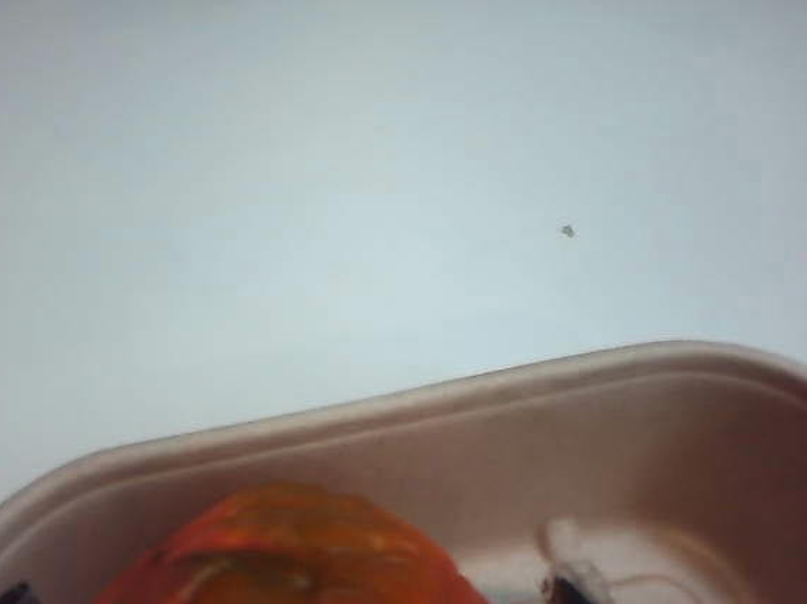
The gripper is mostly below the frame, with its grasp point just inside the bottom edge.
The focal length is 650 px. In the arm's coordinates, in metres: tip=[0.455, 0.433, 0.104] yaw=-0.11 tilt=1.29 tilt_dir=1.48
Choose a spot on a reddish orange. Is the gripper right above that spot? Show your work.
Reddish orange: at (287, 600)
Spot straight below the gripper: (298, 591)
Error right in the image ≈ 0.002 m
Error up in the image ≈ -0.008 m
Image right, in the arm's axes = (cos(yaw), sin(yaw)) = (cos(-0.11), sin(-0.11)) = (0.994, -0.110)
Image up, in the arm's axes = (-sin(yaw), cos(yaw)) = (0.110, 0.994)
Move = error right × image right + error up × image up = 0.002 × (0.994, -0.110) + (-0.008) × (0.110, 0.994) = (0.001, -0.008) m
Target = tip + move = (0.455, 0.433) + (0.001, -0.008) = (0.456, 0.425) m
Length of the move = √(0.001² + (-0.008)²) = 0.008 m
Lined up (within 0.02 m)? 0.008 < 0.02, so yes
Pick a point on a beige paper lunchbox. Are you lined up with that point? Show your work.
Beige paper lunchbox: at (465, 413)
Spot straight below the gripper: (298, 591)
Error right in the image ≈ 0.029 m
Error up in the image ≈ 0.045 m
Image right, in the arm's axes = (cos(yaw), sin(yaw)) = (cos(-0.11), sin(-0.11)) = (0.994, -0.110)
Image up, in the arm's axes = (-sin(yaw), cos(yaw)) = (0.110, 0.994)
Move = error right × image right + error up × image up = 0.029 × (0.994, -0.110) + 0.045 × (0.110, 0.994) = (0.034, 0.042) m
Target = tip + move = (0.455, 0.433) + (0.034, 0.042) = (0.489, 0.475) m
Length of the move = √(0.034² + 0.042²) = 0.054 m
Lined up (within 0.02 m)? 0.054 ≥ 0.02, so no
